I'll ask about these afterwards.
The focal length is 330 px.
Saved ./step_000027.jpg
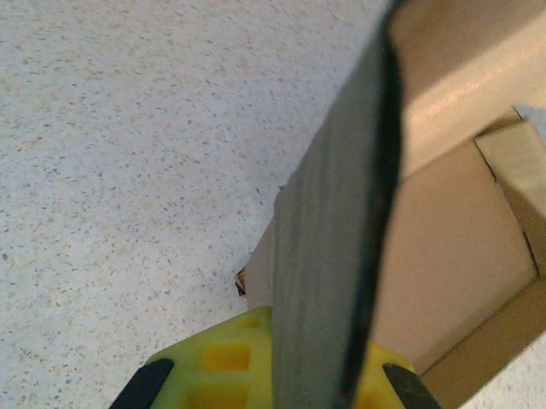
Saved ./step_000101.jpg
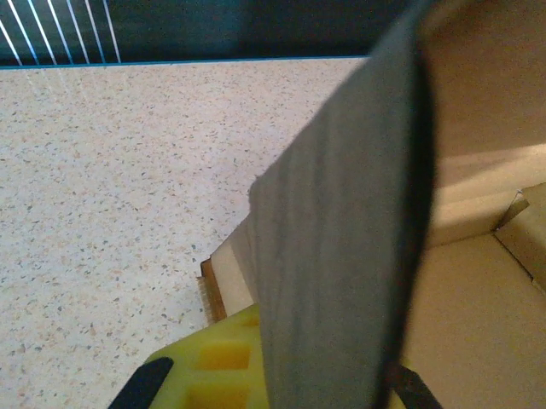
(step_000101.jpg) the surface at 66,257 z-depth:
10 inches
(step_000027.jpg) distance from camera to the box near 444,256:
12 inches
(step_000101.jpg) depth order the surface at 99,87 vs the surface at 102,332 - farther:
the surface at 99,87
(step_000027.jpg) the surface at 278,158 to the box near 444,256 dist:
7 inches
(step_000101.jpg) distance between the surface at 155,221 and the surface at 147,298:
3 inches
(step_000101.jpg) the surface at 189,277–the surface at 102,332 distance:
3 inches
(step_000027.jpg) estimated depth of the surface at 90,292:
10 inches
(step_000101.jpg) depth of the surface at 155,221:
11 inches
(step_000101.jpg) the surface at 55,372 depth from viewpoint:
8 inches
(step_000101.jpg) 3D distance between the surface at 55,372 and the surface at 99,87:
12 inches
